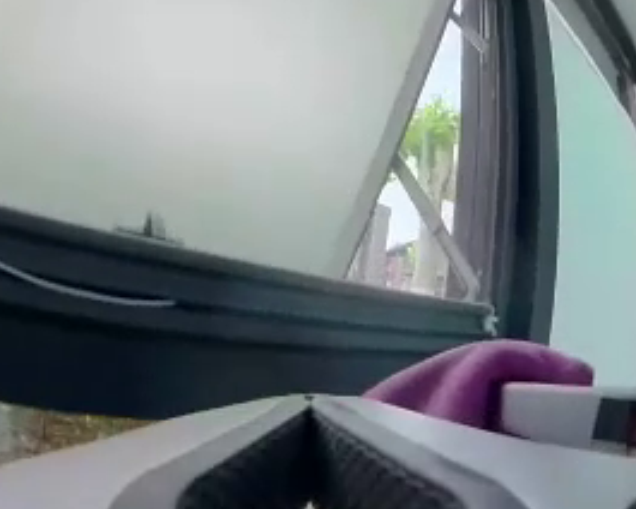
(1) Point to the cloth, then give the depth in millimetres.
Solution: [486, 385], 175 mm
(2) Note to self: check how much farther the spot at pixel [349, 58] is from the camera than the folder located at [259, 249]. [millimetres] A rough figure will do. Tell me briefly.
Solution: I don't see any folder in this image.
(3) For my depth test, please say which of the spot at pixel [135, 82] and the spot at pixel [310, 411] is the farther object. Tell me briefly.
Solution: The spot at pixel [135, 82], it's more distant.
